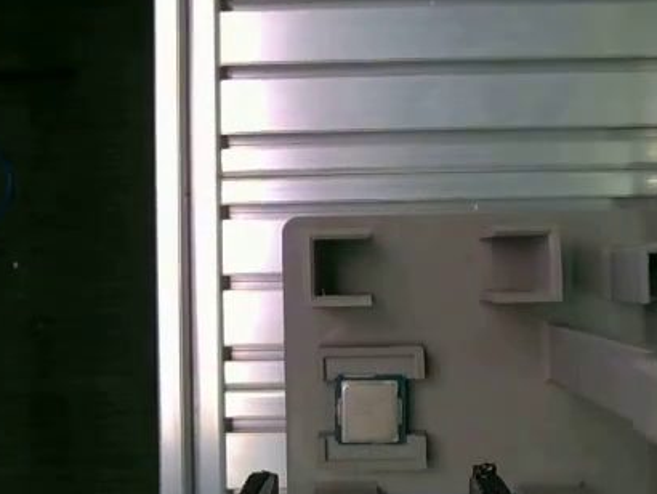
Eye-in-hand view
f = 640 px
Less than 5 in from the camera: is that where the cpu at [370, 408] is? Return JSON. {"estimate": false}
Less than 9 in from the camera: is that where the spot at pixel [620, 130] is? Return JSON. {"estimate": false}
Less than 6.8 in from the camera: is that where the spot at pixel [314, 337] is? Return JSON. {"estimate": false}
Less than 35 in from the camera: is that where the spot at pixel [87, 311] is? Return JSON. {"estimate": false}
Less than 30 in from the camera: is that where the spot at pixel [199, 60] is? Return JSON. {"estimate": true}
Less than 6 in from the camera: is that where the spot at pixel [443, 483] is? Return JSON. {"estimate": false}
